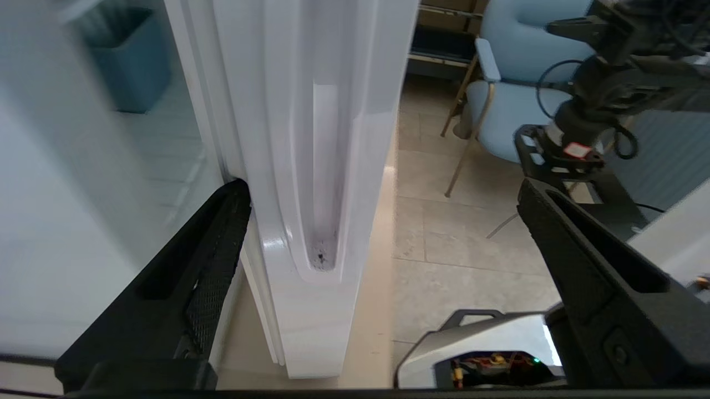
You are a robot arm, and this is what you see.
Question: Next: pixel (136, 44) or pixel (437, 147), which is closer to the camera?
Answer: pixel (136, 44)

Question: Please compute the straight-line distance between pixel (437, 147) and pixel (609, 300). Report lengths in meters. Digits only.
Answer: 1.95

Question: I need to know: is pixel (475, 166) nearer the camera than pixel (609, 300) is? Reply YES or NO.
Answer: NO

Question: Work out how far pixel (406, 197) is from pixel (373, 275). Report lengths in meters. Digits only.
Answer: 1.37

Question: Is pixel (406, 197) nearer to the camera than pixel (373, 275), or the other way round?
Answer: pixel (373, 275)

